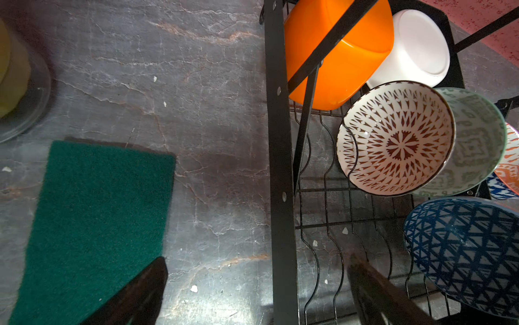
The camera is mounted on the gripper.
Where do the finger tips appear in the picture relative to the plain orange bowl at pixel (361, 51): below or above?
below
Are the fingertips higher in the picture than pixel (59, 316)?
yes
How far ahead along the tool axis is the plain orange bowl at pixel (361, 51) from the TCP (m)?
0.12
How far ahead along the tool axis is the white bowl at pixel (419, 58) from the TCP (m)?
0.19
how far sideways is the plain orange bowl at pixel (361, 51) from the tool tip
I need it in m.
right: 0.09
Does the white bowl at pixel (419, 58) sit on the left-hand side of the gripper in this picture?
no
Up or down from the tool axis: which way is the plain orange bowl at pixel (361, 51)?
up
